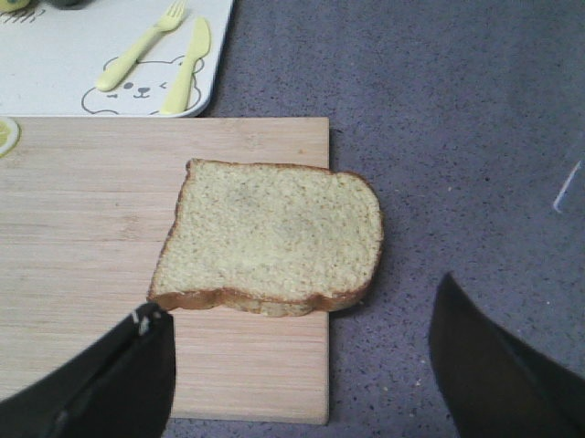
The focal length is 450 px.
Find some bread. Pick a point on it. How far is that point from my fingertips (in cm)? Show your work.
Where the fingertips would meet: pixel (301, 331), depth ≈ 11.7 cm
Bread: pixel (272, 237), depth ≈ 28.9 cm
Ahead = object depth - fingertip depth = 28.9 - 11.7 = 17.2 cm
Right of the fingertips ≈ -1.4 cm
Down from the fingertips ≈ -1.3 cm
Straight-line distance = √(ahead² + right² + down²) = √(17.2² + (-1.4)² + (-1.3)²) = 17.3 cm
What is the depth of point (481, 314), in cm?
10.0
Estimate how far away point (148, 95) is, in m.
0.436
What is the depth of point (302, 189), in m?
0.312
